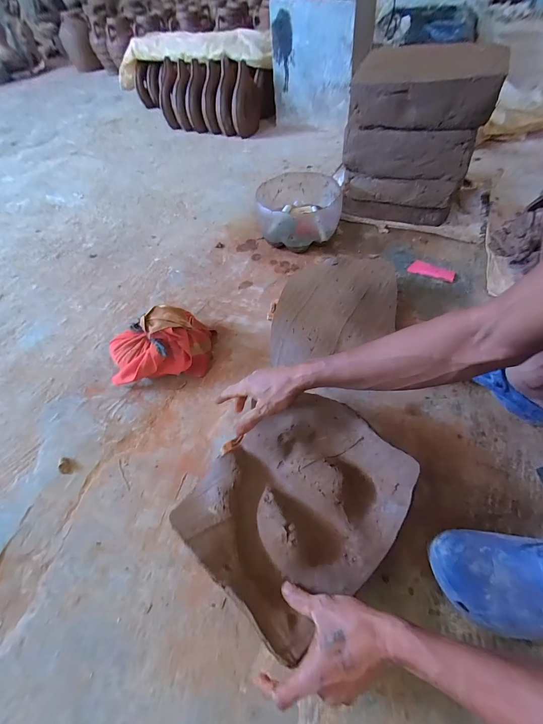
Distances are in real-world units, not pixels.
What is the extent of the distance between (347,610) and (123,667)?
1.012 ft

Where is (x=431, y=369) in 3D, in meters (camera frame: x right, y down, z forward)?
(0.200, 0.010, 0.384)

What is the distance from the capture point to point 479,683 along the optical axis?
26.2 centimetres

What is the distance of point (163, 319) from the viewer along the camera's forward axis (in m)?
0.596

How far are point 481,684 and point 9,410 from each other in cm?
83.2

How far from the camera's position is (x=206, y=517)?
43.7 centimetres

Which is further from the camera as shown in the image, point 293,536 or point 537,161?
point 537,161

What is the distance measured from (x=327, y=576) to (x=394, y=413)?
0.989 feet

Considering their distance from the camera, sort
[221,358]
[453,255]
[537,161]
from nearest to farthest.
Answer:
[221,358] → [453,255] → [537,161]

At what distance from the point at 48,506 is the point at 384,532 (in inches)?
21.31

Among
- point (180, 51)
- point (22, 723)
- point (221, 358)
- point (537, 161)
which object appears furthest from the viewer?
point (180, 51)

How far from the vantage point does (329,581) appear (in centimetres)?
40.0

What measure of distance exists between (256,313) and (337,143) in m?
1.038

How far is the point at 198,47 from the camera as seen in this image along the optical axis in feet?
4.800

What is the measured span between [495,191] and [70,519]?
1.356 metres

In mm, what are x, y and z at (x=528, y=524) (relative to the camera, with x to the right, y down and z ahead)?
(380, 241, 454)

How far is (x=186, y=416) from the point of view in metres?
0.607

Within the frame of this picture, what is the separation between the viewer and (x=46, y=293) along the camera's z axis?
0.853m

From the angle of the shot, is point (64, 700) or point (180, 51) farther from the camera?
point (180, 51)

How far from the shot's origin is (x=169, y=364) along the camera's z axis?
61.8cm

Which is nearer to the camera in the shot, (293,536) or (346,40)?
(293,536)

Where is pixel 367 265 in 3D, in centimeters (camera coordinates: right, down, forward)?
(22.0, -22.2, 70.5)

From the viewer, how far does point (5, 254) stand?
97.8cm
